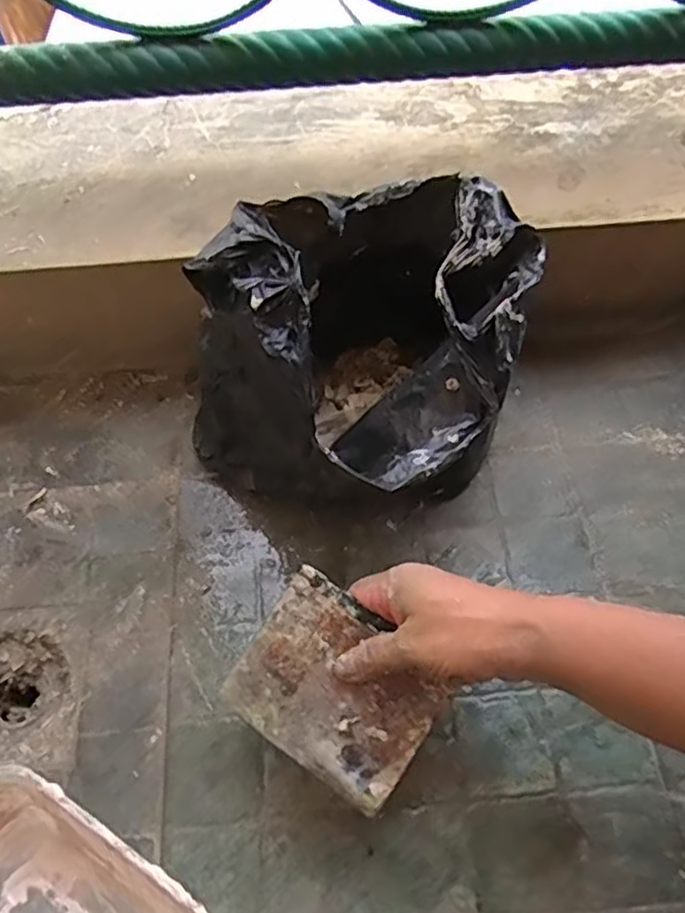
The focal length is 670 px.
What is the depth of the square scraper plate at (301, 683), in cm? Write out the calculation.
Endpoints: (259, 630), (418, 751)
Real span ~ 12.0 cm
Span in the image = sqrt((418 - 259)**2 + (751 - 630)**2) = 200 px
Distance = focal length * real span / span in the image = 670 * 12.0 / 200 = 40.2 cm
